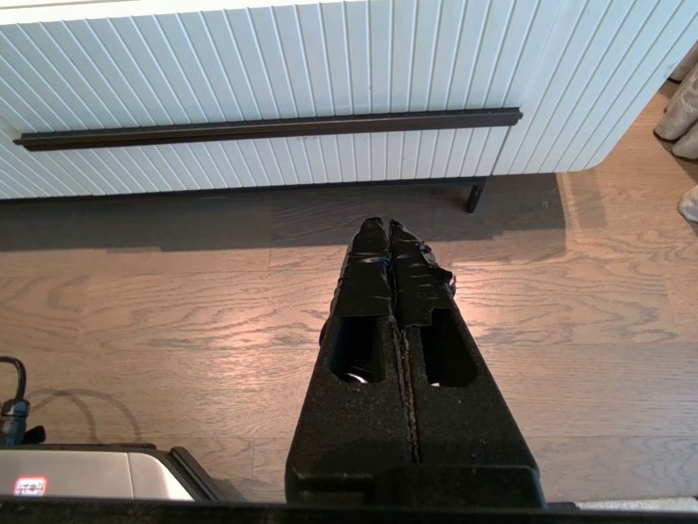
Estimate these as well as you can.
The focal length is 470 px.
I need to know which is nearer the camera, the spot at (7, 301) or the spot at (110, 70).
spot at (110, 70)
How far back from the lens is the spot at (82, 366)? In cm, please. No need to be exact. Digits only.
73
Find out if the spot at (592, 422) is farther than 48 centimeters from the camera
yes
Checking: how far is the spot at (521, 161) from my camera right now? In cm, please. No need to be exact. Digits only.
63
